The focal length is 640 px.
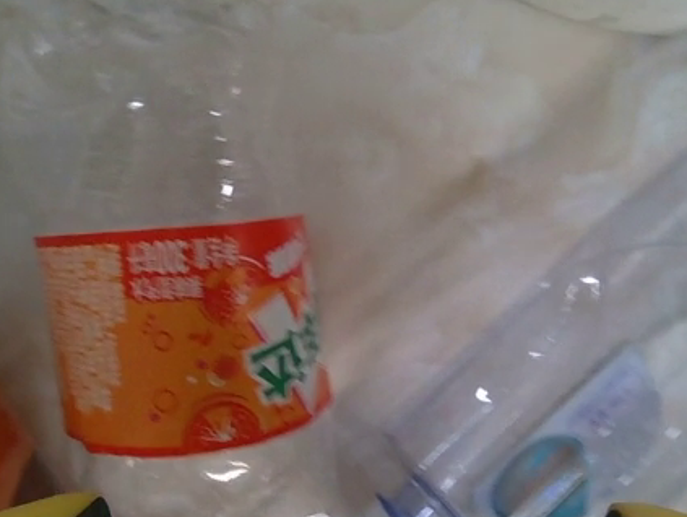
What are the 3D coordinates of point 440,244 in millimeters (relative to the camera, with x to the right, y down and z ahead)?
(27, -4, 176)

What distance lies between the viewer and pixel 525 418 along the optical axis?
0.440ft

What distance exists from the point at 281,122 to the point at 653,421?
0.383 feet

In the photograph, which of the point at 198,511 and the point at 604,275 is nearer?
the point at 198,511

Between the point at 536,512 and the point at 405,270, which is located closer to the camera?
the point at 536,512

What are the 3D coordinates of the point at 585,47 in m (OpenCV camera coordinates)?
(0.069, -0.060, 0.185)

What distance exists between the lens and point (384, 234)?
0.174 m

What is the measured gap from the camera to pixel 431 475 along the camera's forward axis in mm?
132

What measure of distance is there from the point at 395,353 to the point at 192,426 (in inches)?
2.84

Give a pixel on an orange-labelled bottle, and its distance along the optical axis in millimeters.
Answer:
(184, 340), 111 millimeters

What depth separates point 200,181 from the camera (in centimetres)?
11.6

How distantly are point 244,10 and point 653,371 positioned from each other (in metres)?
0.136

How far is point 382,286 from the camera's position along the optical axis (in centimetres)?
17.3

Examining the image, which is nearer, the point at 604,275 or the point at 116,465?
the point at 116,465

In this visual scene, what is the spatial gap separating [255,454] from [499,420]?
5.3 centimetres

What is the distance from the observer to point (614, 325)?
138 millimetres

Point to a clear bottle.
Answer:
(622, 405)

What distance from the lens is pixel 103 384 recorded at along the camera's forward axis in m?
0.115

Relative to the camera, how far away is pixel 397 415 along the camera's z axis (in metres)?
0.170
